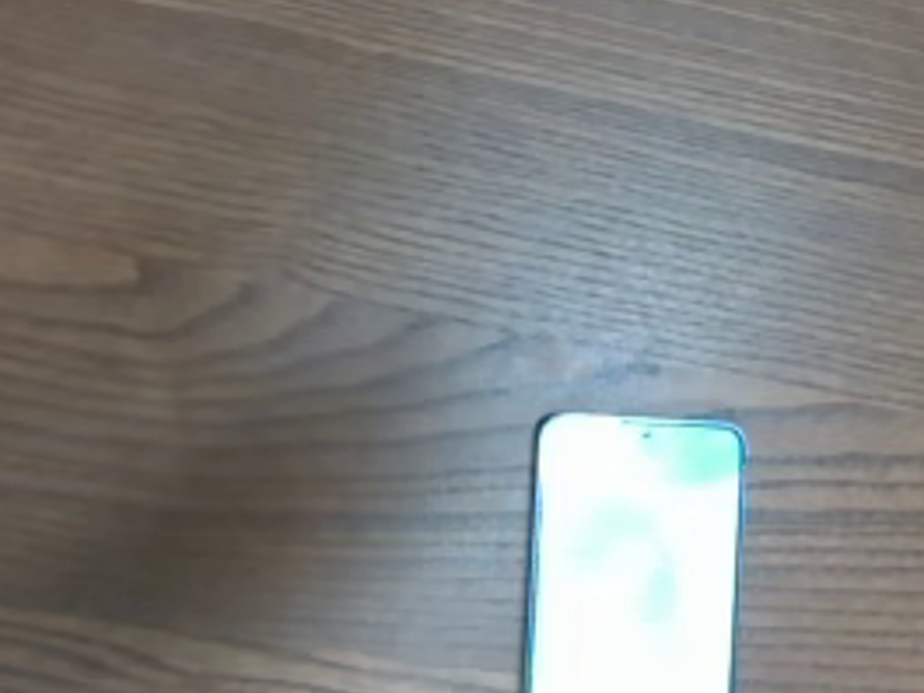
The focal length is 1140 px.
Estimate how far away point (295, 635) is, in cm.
39.0
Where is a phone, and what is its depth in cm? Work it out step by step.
Pixel: (642, 477)
Edge pixels: (530, 639), (733, 649)
Size in the image = √((733 - 530)² + (649 - 639)²) = 203 px
Real size ≈ 7.3 cm
Depth = focal length × real size / size in the image = 1140 × 7.3 / 203 = 41.0 cm
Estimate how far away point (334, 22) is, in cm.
40.3
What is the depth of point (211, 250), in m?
0.392
